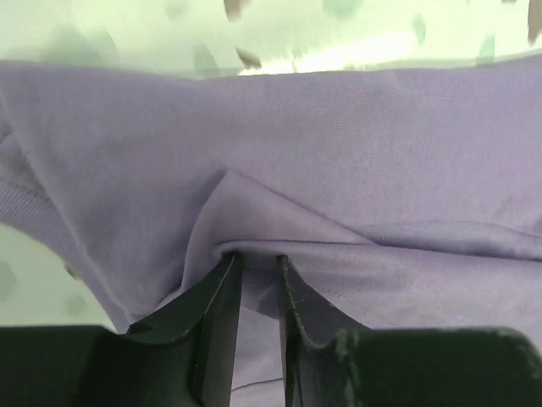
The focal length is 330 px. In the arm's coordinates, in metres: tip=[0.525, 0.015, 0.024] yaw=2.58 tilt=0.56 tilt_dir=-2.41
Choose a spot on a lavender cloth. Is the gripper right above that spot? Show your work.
Lavender cloth: at (394, 181)
Where the gripper would land: (258, 260)
Offset right in the image ≈ 0.064 m
Offset up in the image ≈ 0.033 m
Image right, in the arm's axes = (cos(yaw), sin(yaw)) = (cos(2.58), sin(2.58)) = (-0.846, 0.533)
Image up, in the arm's axes = (-sin(yaw), cos(yaw)) = (-0.533, -0.846)
Move = offset right × image right + offset up × image up = 0.064 × (-0.846, 0.533) + 0.033 × (-0.533, -0.846) = (-0.072, 0.006) m
Target = tip + move = (0.525, 0.015) + (-0.072, 0.006) = (0.453, 0.021) m
Distance to move = √((-0.072)² + 0.006²) = 0.072 m
Lined up (within 0.02 m)? 0.072 ≥ 0.02, so no
